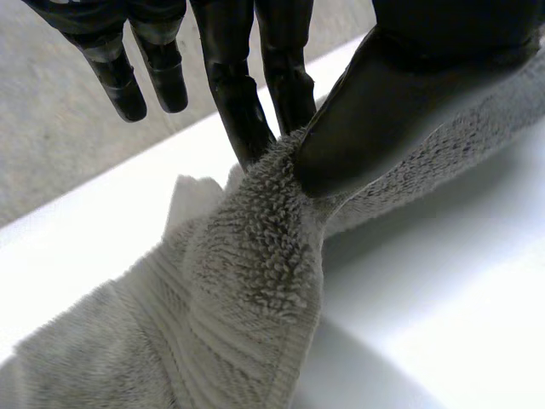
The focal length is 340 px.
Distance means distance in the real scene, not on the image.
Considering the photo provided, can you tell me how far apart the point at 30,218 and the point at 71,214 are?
0.412ft

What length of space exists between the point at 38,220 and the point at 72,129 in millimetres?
177

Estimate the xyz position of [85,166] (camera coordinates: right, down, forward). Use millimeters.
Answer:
(-354, -77, 626)

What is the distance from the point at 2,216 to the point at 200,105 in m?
0.419

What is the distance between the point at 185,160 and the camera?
1.689 ft

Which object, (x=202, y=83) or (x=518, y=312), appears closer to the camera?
(x=518, y=312)

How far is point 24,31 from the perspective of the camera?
20.89 inches

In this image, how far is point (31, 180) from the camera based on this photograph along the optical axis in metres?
0.583

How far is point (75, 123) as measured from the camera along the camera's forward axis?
23.67 inches

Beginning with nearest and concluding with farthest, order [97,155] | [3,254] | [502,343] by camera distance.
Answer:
1. [502,343]
2. [3,254]
3. [97,155]

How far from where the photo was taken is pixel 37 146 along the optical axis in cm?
57.7

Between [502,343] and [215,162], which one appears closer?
[502,343]

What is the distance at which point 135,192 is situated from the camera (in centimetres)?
47.4

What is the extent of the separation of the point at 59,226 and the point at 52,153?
0.195m

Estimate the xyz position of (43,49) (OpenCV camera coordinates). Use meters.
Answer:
(-0.382, -0.261, 0.549)

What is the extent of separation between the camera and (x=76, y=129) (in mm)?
603

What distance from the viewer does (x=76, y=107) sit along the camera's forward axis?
0.595 meters
